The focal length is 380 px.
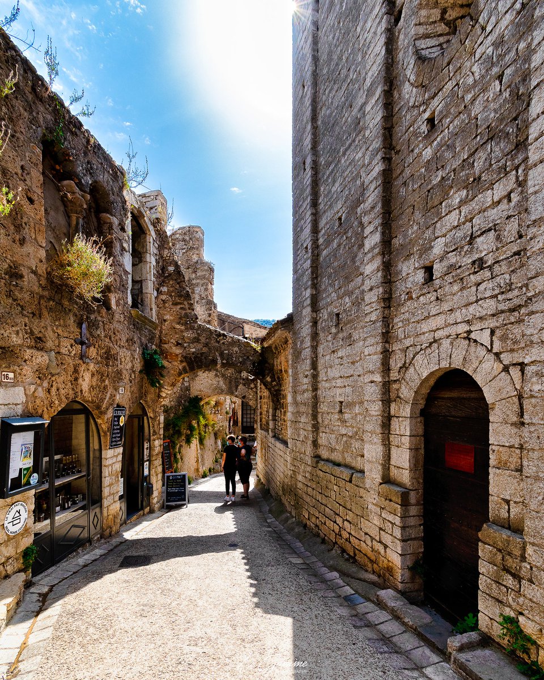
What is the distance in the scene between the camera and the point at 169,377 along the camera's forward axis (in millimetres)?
8656

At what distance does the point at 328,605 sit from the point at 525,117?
471 cm

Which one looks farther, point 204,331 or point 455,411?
point 204,331

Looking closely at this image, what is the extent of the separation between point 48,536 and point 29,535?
2.36 ft

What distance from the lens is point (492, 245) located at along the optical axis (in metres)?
2.94

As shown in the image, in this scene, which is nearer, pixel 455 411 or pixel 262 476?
pixel 455 411

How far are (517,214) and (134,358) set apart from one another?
6.29m

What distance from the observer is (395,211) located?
4363 mm

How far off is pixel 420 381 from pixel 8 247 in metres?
4.40

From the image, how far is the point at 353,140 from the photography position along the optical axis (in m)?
5.57

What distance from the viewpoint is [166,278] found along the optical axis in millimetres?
9000

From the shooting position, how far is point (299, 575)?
478 cm

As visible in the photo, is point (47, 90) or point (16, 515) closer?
point (16, 515)

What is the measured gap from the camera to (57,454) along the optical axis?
506 cm

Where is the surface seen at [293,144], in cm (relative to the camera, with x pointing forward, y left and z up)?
(857, -48, 446)

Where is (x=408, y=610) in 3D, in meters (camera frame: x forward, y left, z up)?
(3.54, -1.28, -2.54)

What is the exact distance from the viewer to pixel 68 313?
4879 millimetres

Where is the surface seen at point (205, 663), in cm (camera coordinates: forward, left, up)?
(290, 51, -250)

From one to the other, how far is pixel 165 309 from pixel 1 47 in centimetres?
556

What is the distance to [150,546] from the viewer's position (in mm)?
5812

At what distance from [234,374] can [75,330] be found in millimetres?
9696

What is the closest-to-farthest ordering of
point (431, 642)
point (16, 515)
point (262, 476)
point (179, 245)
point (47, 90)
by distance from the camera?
point (431, 642), point (16, 515), point (47, 90), point (262, 476), point (179, 245)

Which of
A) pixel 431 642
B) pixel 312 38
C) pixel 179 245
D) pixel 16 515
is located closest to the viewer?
pixel 431 642
